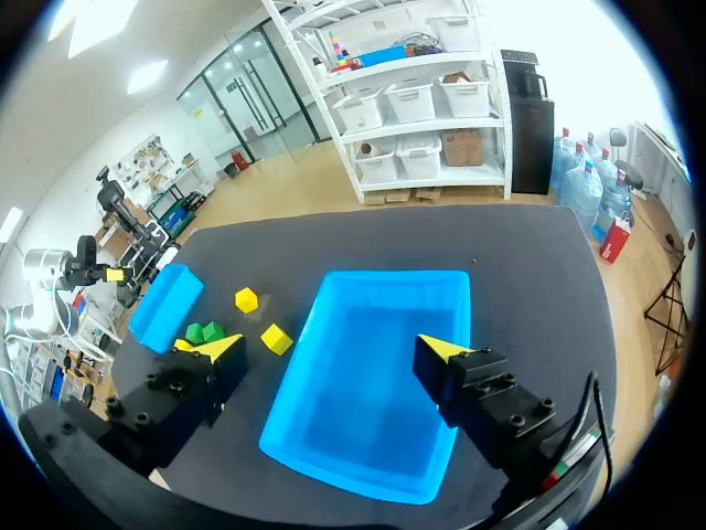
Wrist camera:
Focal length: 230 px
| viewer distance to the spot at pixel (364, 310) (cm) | 30.6 |
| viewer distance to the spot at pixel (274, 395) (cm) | 27.5 |
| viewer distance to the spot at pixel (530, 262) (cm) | 25.3 |
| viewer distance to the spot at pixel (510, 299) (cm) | 23.8 |
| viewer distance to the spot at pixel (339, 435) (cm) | 20.7 |
